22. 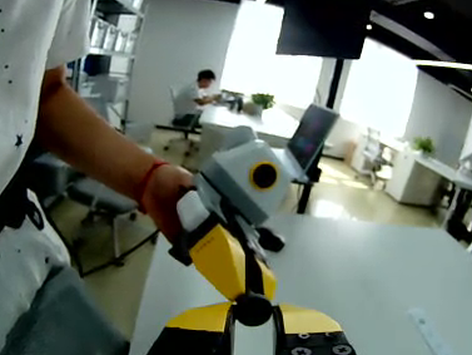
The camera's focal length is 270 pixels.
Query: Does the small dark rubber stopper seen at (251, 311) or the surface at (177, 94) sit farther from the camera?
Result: surface at (177, 94)
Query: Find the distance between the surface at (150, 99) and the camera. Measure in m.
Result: 4.03
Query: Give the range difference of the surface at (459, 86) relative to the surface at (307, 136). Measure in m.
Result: 3.26
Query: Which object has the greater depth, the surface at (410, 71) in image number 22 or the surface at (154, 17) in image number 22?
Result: surface at (410, 71) in image number 22
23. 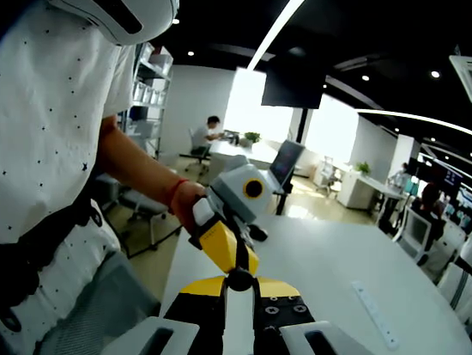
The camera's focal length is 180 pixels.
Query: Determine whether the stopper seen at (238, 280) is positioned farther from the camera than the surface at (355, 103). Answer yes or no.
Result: No.
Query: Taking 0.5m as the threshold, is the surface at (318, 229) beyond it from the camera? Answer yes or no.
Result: Yes.
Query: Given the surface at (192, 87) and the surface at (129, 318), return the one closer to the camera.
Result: surface at (129, 318)
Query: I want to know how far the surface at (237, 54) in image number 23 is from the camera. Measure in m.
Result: 3.31
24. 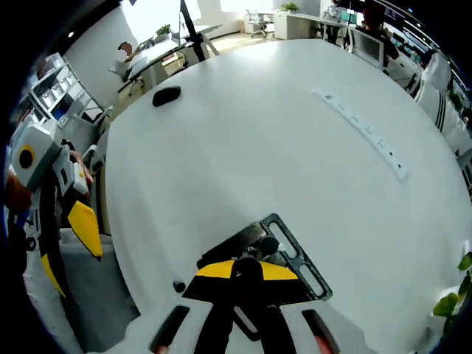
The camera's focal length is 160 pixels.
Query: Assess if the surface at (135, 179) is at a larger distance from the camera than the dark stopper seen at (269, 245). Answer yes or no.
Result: Yes.
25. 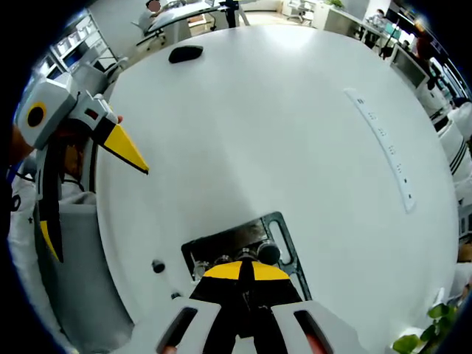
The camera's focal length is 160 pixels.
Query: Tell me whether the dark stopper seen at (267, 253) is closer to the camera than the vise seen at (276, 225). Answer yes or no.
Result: Yes.
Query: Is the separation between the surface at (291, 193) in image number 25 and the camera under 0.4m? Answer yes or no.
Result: Yes.
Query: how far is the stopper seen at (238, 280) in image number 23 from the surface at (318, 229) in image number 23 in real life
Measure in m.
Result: 0.80
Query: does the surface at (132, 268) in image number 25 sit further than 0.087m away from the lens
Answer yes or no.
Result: Yes.
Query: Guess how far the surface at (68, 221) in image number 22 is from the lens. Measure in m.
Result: 1.64
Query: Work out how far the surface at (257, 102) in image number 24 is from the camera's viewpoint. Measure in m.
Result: 0.31
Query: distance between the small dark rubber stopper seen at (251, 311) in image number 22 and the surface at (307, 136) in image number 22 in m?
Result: 0.93
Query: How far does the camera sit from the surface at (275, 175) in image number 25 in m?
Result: 0.21
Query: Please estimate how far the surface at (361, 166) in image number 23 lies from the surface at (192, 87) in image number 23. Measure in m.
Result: 4.38
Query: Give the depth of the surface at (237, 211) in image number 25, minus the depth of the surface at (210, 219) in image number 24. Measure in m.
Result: -0.03
